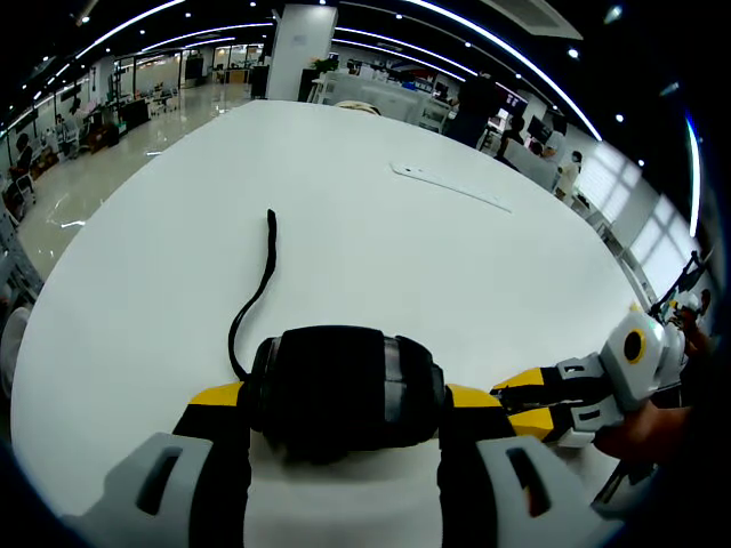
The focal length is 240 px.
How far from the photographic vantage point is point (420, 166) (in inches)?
17.85

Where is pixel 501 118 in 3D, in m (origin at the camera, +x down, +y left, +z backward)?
(-2.394, -2.178, -2.476)

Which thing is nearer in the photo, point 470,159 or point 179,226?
point 179,226

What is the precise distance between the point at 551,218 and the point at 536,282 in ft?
1.67

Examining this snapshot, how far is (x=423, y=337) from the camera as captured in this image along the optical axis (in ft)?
0.61

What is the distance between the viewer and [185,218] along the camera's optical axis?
207 mm

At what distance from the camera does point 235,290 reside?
0.17 m

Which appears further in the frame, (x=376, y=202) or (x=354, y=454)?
(x=376, y=202)

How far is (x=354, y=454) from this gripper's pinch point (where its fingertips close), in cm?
4.8

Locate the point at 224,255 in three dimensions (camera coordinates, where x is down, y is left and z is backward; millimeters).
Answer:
(-21, 116, -190)

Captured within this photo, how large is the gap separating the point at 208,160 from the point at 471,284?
16.26 inches

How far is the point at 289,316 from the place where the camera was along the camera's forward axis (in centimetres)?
16.9

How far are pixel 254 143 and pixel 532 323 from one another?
52.1 centimetres

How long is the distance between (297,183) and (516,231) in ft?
1.32

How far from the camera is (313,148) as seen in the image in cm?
38.7

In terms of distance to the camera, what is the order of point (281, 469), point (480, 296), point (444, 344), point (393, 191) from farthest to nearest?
point (393, 191) > point (480, 296) > point (444, 344) > point (281, 469)

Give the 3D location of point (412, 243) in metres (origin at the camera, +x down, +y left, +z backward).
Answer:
(-0.039, -0.064, -0.262)

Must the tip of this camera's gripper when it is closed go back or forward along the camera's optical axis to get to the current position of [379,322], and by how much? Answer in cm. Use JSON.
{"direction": "forward", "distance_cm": 6.9}

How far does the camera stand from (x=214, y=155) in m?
0.31

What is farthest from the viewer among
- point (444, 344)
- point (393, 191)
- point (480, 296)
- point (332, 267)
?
point (393, 191)

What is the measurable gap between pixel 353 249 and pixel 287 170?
0.18 meters

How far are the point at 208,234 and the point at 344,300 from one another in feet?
0.48

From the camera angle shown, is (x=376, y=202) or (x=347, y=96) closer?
(x=376, y=202)

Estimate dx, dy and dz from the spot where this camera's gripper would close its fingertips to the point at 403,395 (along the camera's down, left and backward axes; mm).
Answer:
(-20, -12, 43)

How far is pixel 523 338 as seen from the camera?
21.0cm

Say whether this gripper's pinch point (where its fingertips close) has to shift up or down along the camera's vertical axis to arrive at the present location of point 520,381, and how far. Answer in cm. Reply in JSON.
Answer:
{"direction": "down", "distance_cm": 2.4}

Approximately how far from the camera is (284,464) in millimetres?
104
